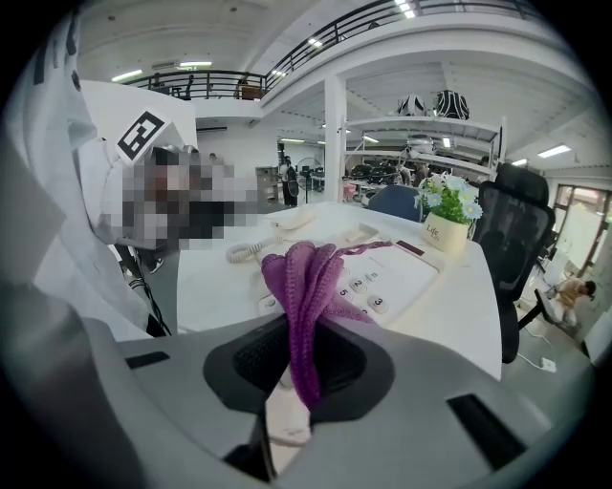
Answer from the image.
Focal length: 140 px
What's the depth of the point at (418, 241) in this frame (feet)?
1 foot
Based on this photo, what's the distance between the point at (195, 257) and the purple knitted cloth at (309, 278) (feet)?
1 foot
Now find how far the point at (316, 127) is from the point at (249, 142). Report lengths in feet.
8 feet
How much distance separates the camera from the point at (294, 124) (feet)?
14 feet
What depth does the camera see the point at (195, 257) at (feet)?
1 foot
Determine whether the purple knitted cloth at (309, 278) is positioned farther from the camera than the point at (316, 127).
no
